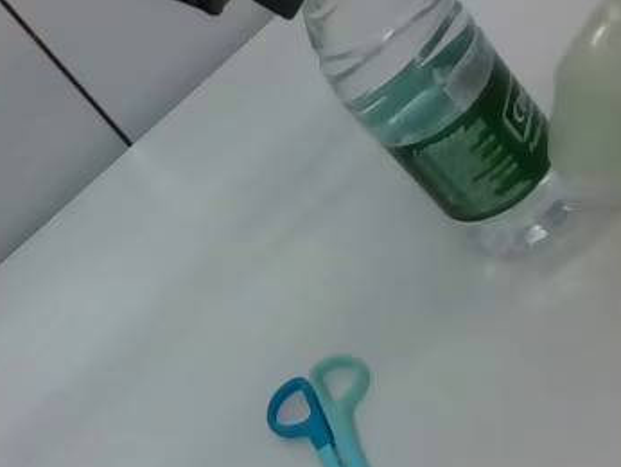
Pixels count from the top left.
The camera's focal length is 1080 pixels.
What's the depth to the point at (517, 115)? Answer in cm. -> 44.3 centimeters
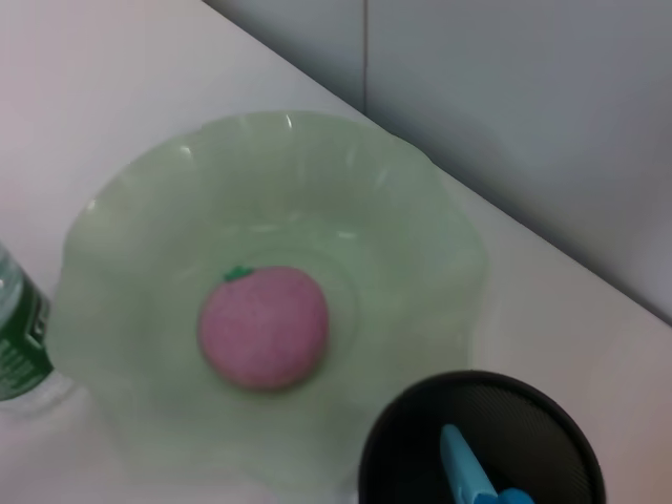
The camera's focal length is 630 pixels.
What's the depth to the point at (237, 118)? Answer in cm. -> 37.1 centimeters
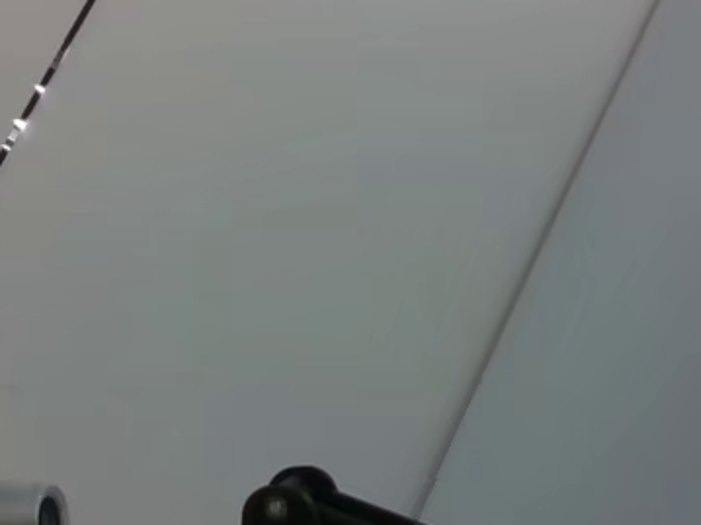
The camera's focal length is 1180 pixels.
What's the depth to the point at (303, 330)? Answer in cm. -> 79.5 centimeters
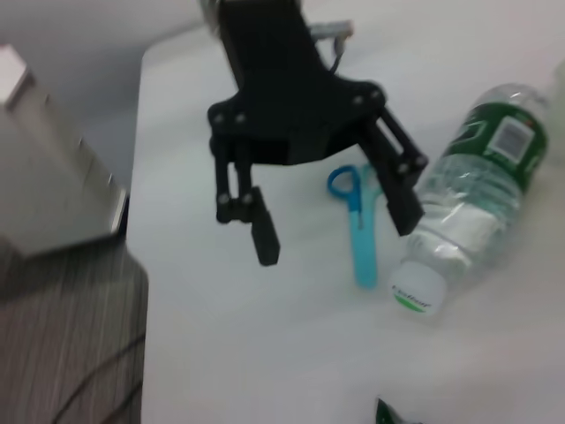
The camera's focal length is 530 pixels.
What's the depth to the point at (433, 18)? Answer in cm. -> 57.0 centimeters
